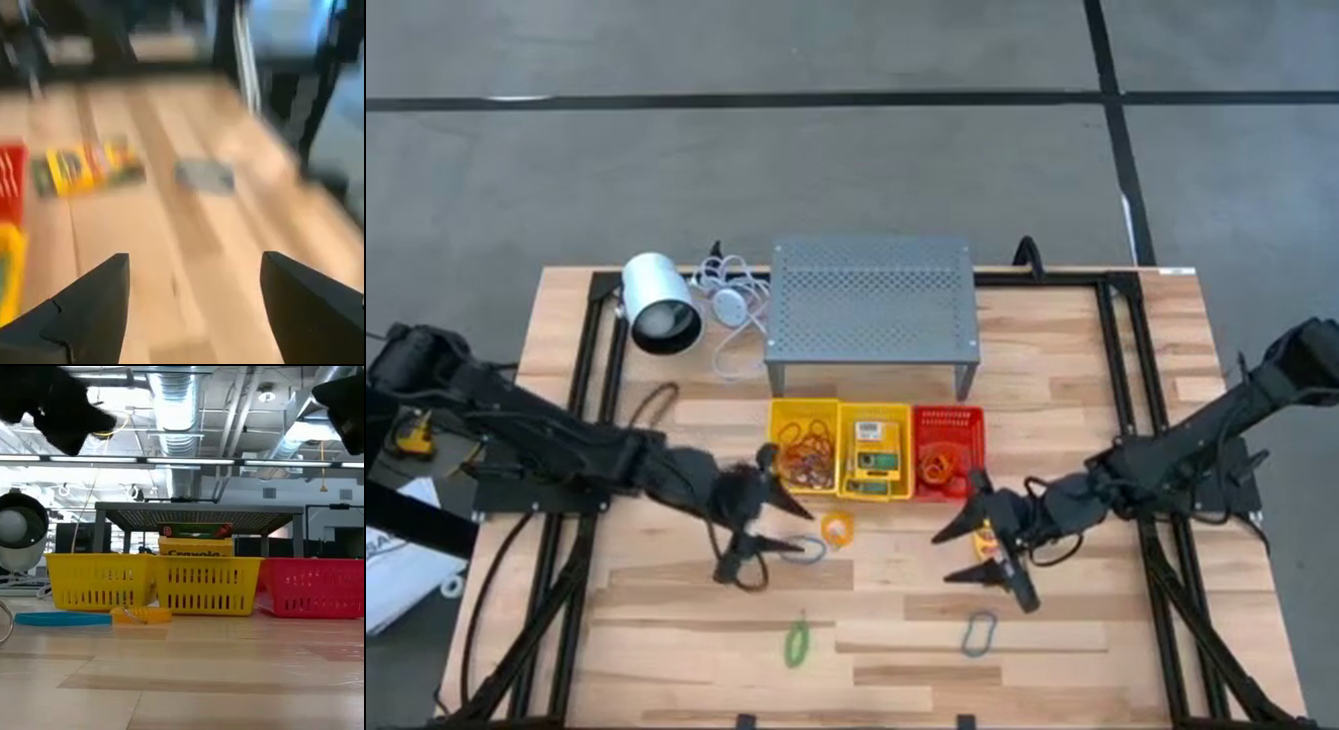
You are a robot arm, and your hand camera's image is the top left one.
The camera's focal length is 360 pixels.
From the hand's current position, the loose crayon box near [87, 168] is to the left.
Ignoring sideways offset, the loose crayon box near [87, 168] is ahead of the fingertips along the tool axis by 0.292 meters.
